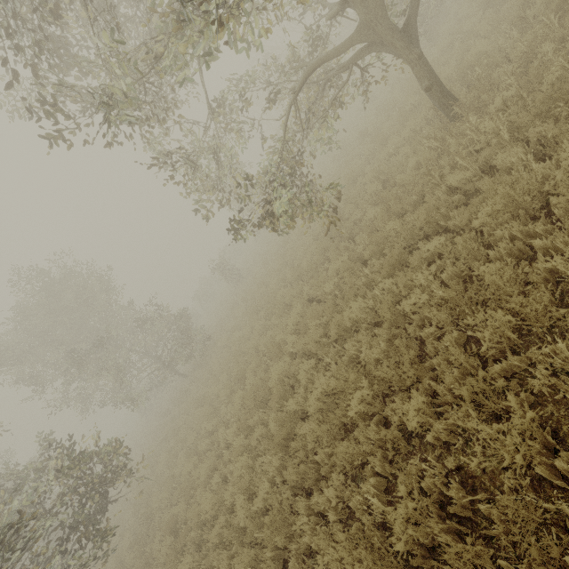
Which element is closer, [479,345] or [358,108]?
[479,345]

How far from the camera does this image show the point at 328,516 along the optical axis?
4.67 meters

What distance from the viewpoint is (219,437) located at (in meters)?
9.73

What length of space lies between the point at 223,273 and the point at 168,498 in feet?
50.2

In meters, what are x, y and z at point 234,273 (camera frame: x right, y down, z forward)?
(-4.20, -0.93, 23.77)

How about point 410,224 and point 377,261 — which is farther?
point 377,261

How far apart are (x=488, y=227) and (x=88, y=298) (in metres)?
20.6

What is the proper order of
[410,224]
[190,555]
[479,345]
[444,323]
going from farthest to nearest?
[190,555] > [410,224] > [444,323] > [479,345]

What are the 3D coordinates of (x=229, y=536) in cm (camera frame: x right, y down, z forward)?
(-119, 550, 621)

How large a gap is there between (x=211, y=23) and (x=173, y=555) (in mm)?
12176

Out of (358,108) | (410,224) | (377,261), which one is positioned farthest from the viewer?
(358,108)

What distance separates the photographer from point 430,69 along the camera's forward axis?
21.7 feet

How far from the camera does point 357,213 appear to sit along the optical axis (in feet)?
31.7

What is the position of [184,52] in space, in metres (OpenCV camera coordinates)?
(-1.49, -3.46, 4.25)

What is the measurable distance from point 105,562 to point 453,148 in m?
14.6

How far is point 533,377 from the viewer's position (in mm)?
3297

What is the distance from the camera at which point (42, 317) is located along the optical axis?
16.8 m

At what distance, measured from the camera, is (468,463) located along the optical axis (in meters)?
3.42

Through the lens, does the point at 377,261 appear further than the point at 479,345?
Yes

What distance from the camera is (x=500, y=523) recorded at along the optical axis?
9.10 ft

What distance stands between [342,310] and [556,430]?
453 cm

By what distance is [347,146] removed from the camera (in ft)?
52.3
